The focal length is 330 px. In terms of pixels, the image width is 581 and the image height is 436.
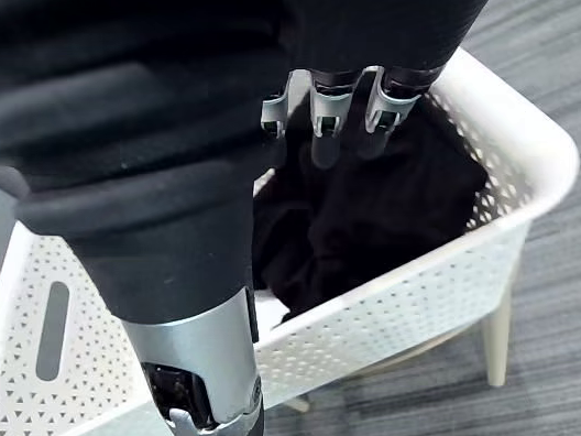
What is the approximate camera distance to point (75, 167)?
0.048 meters

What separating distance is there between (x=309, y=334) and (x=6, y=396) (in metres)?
0.238

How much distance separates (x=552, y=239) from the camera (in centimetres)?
63.0

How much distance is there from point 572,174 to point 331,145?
109 millimetres

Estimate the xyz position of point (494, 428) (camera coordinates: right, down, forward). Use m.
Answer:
(0.311, 0.322, 0.508)

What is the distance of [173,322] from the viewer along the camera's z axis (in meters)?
0.066

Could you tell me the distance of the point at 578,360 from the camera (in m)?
0.515

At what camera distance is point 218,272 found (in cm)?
6.6

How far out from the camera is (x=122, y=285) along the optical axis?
60 millimetres

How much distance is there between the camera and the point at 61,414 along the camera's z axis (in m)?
0.254

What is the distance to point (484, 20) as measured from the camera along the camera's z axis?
1.075 meters

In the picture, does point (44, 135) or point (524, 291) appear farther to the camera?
point (524, 291)

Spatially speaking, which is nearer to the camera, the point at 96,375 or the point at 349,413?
the point at 96,375

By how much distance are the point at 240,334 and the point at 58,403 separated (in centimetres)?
28.8

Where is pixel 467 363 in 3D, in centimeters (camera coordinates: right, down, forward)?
(29.9, 24.9, 57.3)

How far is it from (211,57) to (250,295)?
53 millimetres

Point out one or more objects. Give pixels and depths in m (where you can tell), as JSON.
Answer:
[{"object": "perforated wall", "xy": [410, 305], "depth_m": 0.194}, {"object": "clothes", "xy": [390, 216]}]
